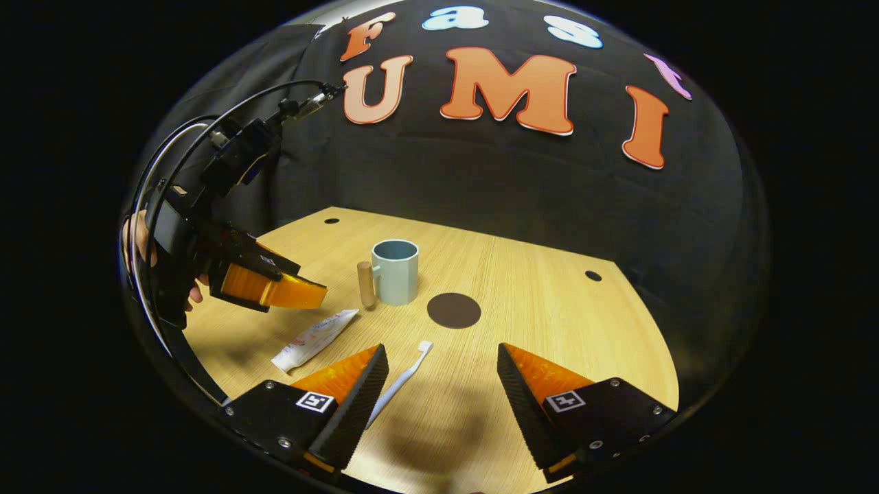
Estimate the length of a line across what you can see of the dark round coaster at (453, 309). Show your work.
True span ~ 9.0 cm
Opposite edges: (427, 308), (480, 313)
Span in pixels = sqrt((480 - 427)**2 + (313 - 308)**2) = 53 px
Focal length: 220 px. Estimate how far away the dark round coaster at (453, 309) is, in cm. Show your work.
Distance = focal length * true span / span in pixels = 220 * 9.0 / 53 = 37.4 cm
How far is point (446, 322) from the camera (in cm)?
32.9
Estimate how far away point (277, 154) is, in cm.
70.5
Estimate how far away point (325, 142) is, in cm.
73.7
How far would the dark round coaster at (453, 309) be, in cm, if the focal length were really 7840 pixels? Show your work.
Distance = focal length * true span / span in pixels = 7840 * 9.0 / 53 = 1331.3 cm
